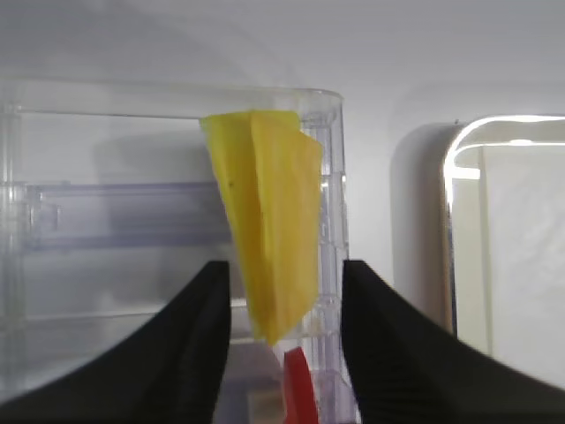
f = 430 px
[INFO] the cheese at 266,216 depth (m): 0.16
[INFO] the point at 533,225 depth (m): 0.25
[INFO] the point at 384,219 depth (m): 0.25
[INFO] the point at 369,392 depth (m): 0.09
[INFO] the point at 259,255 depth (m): 0.16
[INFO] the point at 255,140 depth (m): 0.16
